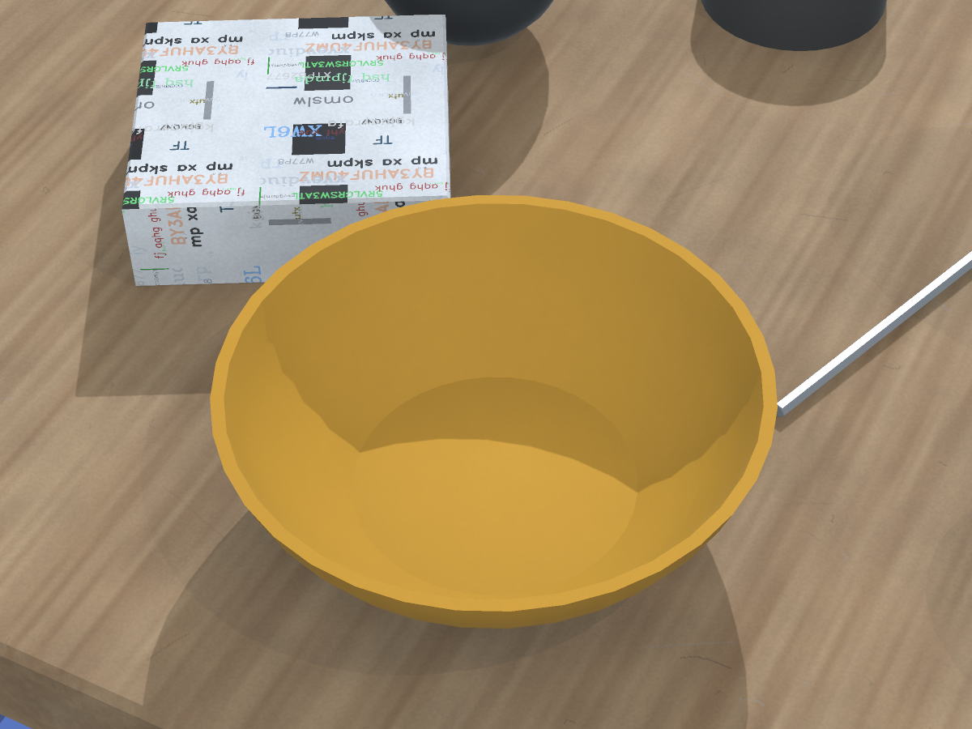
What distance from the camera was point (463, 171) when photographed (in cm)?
57.7

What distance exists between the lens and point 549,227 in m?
0.52

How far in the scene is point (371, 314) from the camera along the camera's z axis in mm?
515

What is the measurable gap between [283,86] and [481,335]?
0.298 ft

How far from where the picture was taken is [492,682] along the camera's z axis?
464mm

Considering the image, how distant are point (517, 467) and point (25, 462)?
0.12 m

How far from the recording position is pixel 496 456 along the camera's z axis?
50.3 cm

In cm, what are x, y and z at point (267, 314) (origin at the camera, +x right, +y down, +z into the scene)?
(-5.0, -1.1, 49.5)

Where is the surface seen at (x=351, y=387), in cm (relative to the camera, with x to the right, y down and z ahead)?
(-3.2, 0.5, 51.0)

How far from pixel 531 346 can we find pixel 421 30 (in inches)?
4.08

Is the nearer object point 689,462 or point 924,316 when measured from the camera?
point 689,462

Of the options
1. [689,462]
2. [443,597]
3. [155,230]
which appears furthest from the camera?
[155,230]

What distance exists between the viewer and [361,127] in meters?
0.55

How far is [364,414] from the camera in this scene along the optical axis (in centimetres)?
50.9

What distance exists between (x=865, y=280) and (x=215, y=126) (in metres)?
0.17

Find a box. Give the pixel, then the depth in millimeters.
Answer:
(279, 138), 545 millimeters

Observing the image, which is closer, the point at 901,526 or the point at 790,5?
the point at 901,526

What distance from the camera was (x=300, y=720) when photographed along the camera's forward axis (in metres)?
0.46
